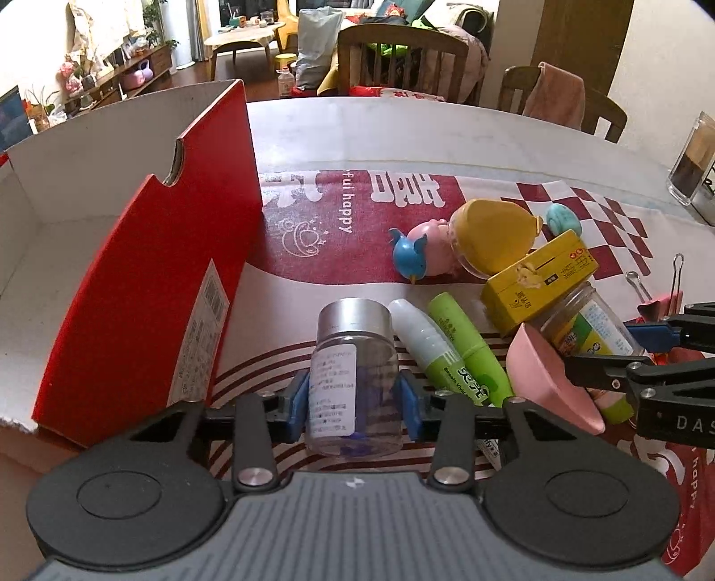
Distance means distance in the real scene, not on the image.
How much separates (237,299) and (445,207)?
174 millimetres

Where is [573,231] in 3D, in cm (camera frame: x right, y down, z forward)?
(13.2, -4.0, 16.7)

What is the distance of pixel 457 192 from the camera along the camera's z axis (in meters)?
0.271

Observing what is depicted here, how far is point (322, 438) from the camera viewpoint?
107 millimetres

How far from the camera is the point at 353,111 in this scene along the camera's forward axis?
373 millimetres

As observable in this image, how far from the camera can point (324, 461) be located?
14.2cm

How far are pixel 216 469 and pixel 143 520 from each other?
0.348 ft

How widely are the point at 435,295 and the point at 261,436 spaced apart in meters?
0.152

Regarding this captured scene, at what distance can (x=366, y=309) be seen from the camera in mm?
136

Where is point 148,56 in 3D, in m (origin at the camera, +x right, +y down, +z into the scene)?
(-2.157, -2.545, 2.338)

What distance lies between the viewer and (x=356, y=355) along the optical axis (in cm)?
11.9

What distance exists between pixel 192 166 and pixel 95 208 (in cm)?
20.3

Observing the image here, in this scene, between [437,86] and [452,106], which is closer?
[452,106]

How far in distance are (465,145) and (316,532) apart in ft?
1.240

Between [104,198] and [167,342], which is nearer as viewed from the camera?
[167,342]

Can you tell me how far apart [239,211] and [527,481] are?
0.656 feet

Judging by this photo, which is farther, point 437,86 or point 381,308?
point 437,86

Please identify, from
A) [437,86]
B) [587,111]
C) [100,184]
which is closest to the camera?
[100,184]

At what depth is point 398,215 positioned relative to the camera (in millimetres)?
249

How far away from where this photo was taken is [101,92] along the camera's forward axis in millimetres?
1769

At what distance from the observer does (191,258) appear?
136 millimetres

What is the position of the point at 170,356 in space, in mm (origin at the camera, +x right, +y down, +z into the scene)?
(-72, 23, 117)

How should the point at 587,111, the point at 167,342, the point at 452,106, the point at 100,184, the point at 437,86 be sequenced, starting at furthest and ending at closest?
the point at 437,86
the point at 587,111
the point at 452,106
the point at 100,184
the point at 167,342
